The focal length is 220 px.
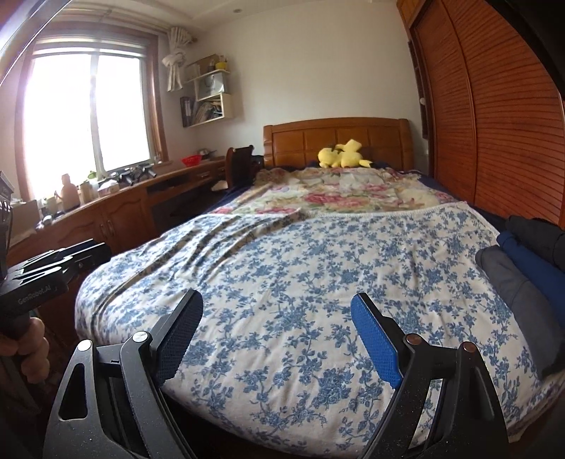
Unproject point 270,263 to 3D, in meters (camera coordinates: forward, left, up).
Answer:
(0.623, 0.020, -0.084)

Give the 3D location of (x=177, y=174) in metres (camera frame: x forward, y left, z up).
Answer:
(1.570, 0.802, 0.473)

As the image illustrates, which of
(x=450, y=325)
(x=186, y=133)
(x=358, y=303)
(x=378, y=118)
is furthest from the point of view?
(x=186, y=133)

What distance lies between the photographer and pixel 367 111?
1.729 m

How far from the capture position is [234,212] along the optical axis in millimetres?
1133

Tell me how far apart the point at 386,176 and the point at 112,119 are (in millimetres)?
2387

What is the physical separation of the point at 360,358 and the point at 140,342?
31.4 centimetres

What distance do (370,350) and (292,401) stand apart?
0.226 metres

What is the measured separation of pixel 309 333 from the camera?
1.147 feet

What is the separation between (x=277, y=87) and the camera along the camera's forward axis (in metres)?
1.874

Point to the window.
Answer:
(81, 109)

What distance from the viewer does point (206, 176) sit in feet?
6.378

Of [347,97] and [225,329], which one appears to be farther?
[347,97]

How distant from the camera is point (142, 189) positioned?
1.254 meters

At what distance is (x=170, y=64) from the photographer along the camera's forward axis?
1.504 meters

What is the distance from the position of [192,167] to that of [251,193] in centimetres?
75.9

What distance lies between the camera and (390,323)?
0.274 feet

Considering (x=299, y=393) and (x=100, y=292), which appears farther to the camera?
(x=100, y=292)
